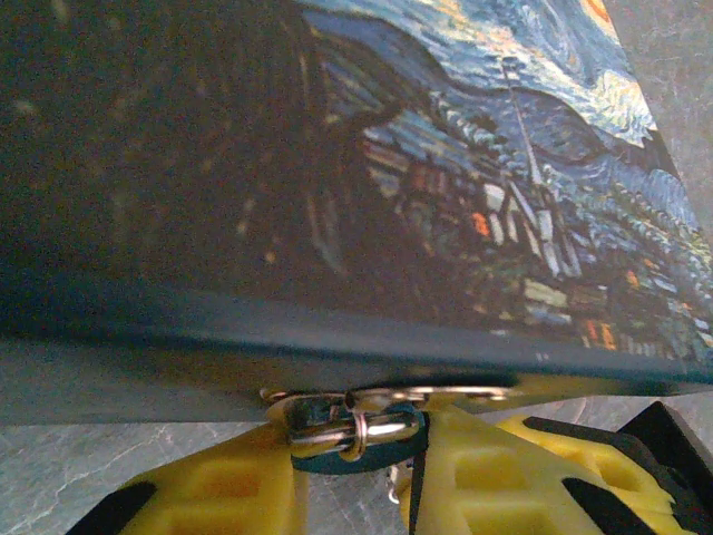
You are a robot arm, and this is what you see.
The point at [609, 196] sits 8 centimeters from the camera.
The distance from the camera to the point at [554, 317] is 6 centimeters.
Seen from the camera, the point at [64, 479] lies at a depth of 12 centimeters.
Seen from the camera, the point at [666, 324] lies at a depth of 8 centimeters.
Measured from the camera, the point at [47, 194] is 4 centimeters away.
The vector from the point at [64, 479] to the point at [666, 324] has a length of 15 centimeters.
